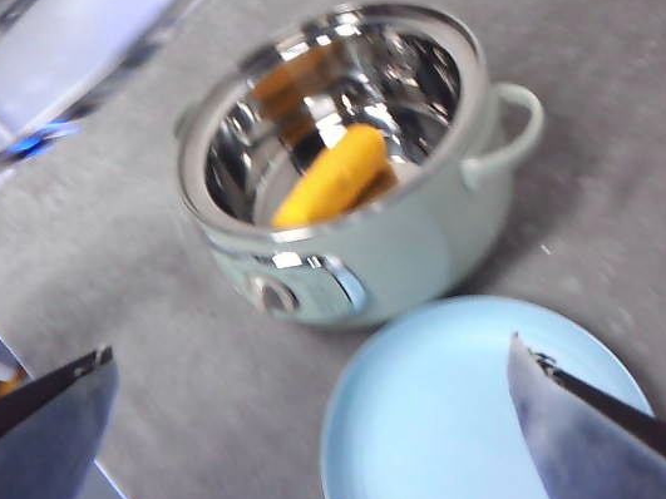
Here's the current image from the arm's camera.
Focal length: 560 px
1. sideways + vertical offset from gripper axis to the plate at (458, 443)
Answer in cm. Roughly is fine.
It's 9 cm right and 18 cm down.
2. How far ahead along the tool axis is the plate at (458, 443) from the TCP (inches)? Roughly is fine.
Looks like 7 in.
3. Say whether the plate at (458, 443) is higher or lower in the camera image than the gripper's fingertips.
The plate at (458, 443) is lower in the camera image.
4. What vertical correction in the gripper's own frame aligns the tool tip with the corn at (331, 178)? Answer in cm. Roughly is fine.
It's 3 cm down in the gripper's frame.
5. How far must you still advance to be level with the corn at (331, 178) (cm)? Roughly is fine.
32 cm or so.
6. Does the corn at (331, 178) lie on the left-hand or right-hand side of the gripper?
Hmm, right.
